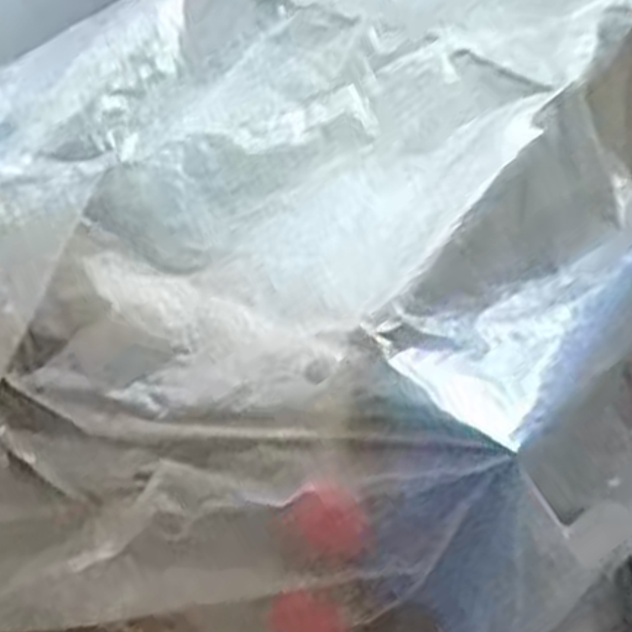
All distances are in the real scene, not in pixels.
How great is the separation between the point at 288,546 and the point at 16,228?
188 mm

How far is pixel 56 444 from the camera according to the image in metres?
0.53

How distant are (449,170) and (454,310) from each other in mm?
71

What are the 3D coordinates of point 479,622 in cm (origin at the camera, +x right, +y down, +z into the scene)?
(6.7, 12.7, 47.6)

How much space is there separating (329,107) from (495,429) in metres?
0.19

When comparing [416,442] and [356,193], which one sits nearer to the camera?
[416,442]

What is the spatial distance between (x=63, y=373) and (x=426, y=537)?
6.94 inches

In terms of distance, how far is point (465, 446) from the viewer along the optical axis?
44.0 cm

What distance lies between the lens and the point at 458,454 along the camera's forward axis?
17.35 inches

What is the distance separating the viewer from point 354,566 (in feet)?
1.55

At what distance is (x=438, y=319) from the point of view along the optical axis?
47.1 centimetres

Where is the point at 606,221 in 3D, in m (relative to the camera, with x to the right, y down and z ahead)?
(0.136, -0.044, 0.546)

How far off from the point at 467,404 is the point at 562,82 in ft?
0.54

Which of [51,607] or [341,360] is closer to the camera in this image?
[341,360]

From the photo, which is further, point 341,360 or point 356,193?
point 356,193

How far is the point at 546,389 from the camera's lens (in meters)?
0.46

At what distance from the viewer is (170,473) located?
1.612 feet

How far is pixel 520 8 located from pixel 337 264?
17.5cm

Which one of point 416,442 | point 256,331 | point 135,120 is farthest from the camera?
point 135,120

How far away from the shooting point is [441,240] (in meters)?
0.49

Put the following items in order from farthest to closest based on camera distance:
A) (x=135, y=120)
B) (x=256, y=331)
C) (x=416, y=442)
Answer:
1. (x=135, y=120)
2. (x=256, y=331)
3. (x=416, y=442)

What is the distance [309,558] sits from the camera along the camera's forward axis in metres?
0.47

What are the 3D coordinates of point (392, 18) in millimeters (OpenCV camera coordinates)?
(38, -148, 582)
